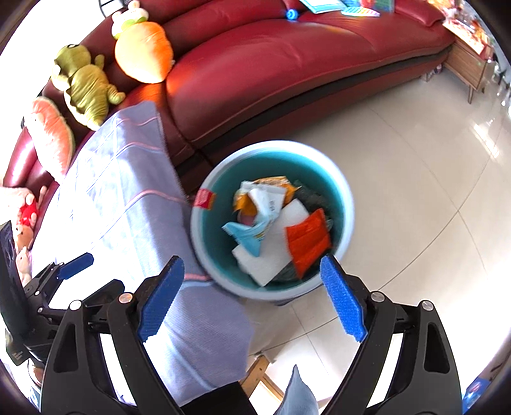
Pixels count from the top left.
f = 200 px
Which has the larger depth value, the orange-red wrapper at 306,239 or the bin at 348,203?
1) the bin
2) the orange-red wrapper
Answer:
2) the orange-red wrapper
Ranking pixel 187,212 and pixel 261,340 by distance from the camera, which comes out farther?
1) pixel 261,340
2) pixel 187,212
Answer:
1) pixel 261,340
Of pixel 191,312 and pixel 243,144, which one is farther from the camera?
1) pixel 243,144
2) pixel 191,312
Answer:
1) pixel 243,144
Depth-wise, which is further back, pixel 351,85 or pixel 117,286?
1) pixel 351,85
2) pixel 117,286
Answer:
1) pixel 351,85
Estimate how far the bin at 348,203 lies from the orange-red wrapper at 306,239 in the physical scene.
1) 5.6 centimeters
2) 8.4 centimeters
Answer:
2) 8.4 centimeters
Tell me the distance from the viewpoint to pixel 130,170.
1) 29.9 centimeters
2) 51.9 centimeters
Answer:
1) 29.9 centimeters
